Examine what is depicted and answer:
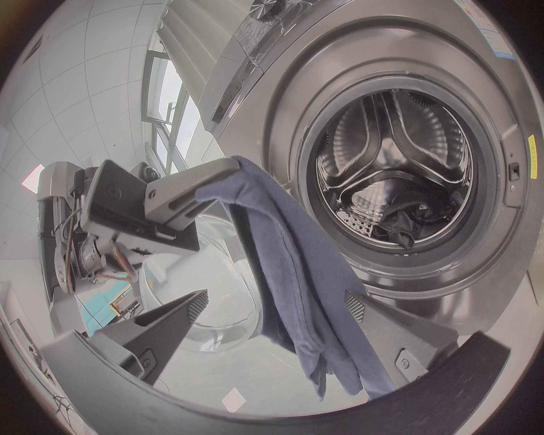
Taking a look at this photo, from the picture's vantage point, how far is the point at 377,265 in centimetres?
24.1

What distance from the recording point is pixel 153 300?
0.264 m

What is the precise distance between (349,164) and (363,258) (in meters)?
0.327

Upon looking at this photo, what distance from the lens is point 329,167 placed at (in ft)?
1.672

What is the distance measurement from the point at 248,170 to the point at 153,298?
392mm

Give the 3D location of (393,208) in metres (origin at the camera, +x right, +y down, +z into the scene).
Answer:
(0.307, -0.023, 0.304)

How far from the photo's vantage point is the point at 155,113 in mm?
1805

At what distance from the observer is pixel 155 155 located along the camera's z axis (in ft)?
9.323

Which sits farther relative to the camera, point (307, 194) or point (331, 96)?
point (307, 194)

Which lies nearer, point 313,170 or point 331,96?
point 331,96

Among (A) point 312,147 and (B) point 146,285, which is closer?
(A) point 312,147

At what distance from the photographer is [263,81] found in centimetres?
17.4

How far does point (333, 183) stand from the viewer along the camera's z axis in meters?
0.522

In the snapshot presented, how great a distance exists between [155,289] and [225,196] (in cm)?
34.9

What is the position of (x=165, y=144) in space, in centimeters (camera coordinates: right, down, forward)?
(-195.2, -134.6, 215.4)

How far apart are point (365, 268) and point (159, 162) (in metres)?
4.177

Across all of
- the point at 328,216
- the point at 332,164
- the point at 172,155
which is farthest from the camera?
the point at 172,155

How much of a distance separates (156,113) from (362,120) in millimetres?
3147

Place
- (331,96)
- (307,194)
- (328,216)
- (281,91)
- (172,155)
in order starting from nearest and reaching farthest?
(331,96), (281,91), (307,194), (328,216), (172,155)

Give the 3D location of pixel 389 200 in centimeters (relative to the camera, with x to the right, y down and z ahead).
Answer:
(38.9, -5.6, 40.5)

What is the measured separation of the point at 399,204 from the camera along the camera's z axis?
0.949ft

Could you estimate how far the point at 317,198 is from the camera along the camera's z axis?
0.290 m

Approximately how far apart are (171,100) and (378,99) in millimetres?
2464
